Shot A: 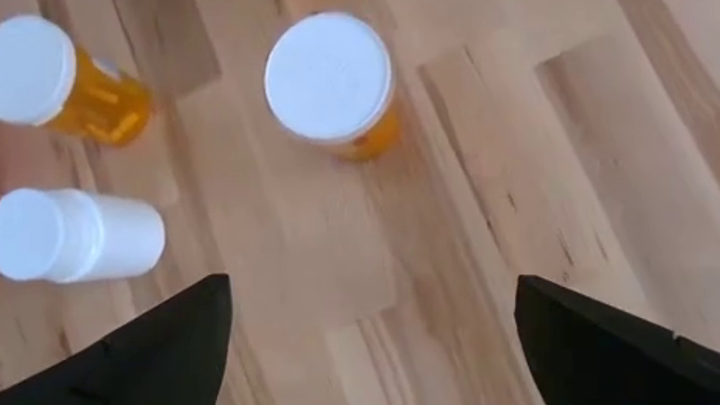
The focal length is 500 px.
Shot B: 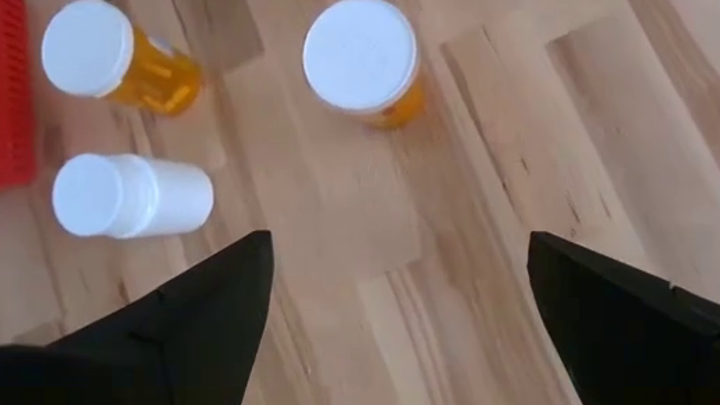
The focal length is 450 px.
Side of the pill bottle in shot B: left.
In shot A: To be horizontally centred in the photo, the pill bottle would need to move right.
